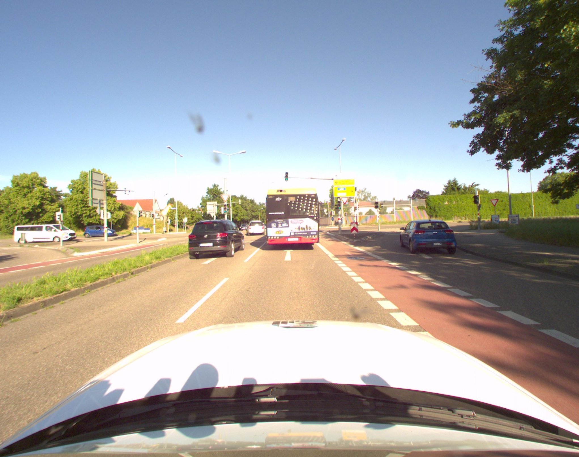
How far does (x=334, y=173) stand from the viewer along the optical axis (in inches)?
1022

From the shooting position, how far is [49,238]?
29.1 metres

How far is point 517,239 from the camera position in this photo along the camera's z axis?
14291mm

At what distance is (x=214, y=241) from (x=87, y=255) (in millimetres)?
10743

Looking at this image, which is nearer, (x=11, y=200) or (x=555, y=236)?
(x=555, y=236)

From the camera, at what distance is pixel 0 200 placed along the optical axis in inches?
1916

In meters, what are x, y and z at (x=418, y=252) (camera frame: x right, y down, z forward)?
(5.55, 1.02, 11.83)

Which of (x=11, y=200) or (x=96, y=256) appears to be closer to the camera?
(x=96, y=256)

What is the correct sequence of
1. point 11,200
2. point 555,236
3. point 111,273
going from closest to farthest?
point 111,273
point 555,236
point 11,200

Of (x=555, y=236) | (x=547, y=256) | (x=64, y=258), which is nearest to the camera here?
(x=547, y=256)

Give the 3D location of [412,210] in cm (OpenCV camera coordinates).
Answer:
(2704, -399, 6023)

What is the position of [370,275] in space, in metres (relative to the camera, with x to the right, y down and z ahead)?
(2.16, 1.22, 7.36)

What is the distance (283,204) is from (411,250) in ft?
19.9

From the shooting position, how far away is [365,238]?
1944cm

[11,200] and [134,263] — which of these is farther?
[11,200]

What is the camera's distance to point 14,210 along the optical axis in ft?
160

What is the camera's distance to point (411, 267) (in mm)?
8547

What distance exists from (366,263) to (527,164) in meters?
10.1

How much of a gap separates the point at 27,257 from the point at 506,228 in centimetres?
3125

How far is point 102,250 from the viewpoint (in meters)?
18.6

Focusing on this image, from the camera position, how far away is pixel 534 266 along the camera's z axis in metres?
7.86

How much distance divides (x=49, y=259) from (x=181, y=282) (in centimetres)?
1340

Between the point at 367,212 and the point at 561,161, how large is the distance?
4814 cm
